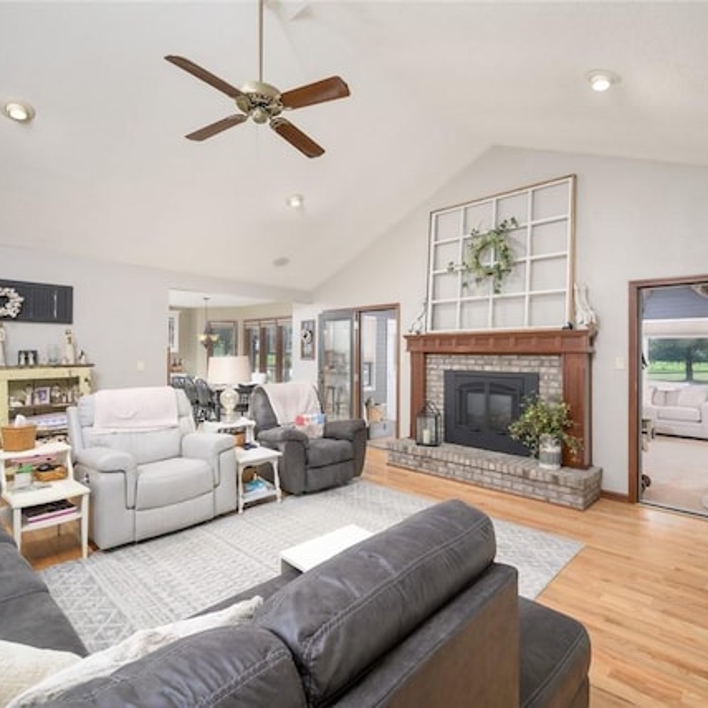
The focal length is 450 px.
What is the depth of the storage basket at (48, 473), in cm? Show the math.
Edges: (33, 473), (68, 473)
Physical size ≈ 23.4 cm
Apparent size = 68 - 33 = 35 px
Depth = focal length · physical size / apparent size = 450 · 23.4 / 35 = 300.9 cm
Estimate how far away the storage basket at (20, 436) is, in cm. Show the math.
Edges: (0, 438), (36, 438)
Physical size ≈ 23.9 cm
Apparent size = 36 - 0 = 36 px
Depth = focal length · physical size / apparent size = 450 · 23.9 / 36 = 298.8 cm
